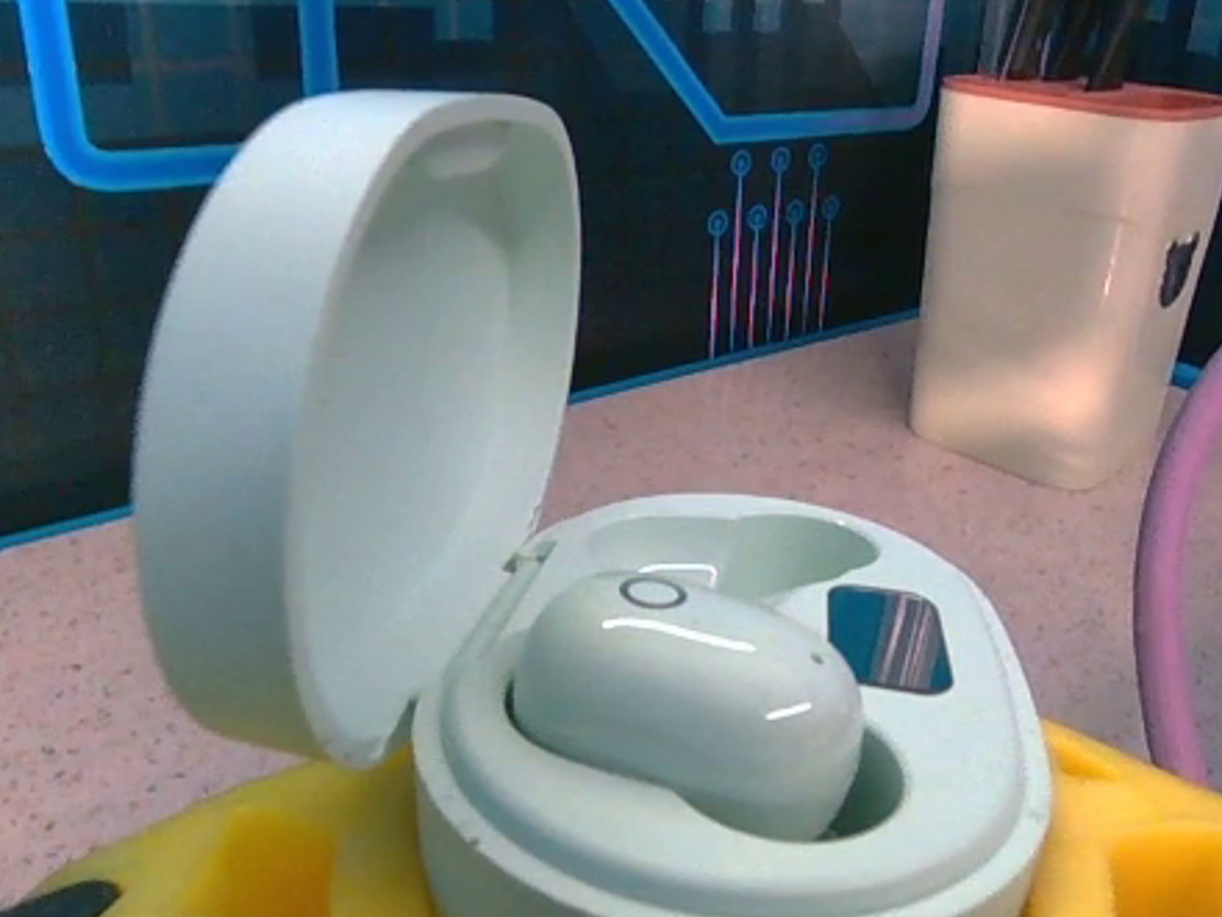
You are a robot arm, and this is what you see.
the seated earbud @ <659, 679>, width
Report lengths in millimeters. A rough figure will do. 11 millimetres
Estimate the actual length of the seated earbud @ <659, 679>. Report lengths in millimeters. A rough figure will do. 20 millimetres
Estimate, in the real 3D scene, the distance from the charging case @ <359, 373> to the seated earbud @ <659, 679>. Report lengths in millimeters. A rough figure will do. 32 millimetres
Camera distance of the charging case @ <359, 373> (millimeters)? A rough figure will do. 76 millimetres
